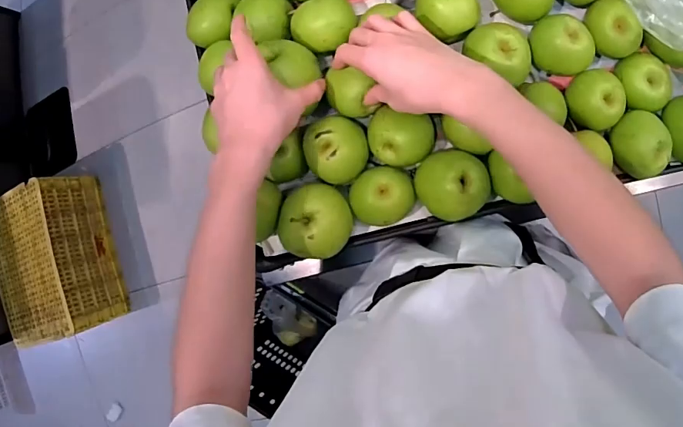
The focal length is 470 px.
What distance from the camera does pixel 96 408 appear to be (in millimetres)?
1809

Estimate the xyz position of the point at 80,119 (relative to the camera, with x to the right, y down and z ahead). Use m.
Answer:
(-1.073, -0.420, 1.726)

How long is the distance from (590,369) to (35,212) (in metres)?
1.67

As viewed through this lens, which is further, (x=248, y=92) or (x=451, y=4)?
(x=451, y=4)

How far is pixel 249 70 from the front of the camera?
17.30 inches

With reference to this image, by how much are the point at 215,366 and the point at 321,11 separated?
0.40m

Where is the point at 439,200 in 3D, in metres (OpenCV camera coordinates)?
(0.106, -0.015, 0.509)

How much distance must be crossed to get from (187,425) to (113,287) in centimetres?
152.8

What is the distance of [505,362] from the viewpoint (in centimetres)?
31.7

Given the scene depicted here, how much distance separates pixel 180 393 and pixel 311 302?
88.2cm

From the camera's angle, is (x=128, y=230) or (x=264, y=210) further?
(x=128, y=230)

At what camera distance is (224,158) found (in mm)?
436

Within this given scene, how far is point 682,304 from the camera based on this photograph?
29.6 centimetres

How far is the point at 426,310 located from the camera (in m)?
0.38

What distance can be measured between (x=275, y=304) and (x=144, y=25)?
1130mm

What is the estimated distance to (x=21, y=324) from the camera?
56.95 inches

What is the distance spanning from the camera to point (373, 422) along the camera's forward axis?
0.29 meters

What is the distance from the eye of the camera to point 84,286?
1.51 metres

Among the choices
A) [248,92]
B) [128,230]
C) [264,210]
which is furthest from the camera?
[128,230]

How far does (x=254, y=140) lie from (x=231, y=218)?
0.07m

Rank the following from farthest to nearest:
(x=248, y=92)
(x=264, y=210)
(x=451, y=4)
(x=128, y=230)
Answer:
1. (x=128, y=230)
2. (x=264, y=210)
3. (x=451, y=4)
4. (x=248, y=92)

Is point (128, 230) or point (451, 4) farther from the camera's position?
point (128, 230)

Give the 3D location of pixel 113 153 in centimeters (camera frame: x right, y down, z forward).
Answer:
(-89.5, -25.7, 170.8)
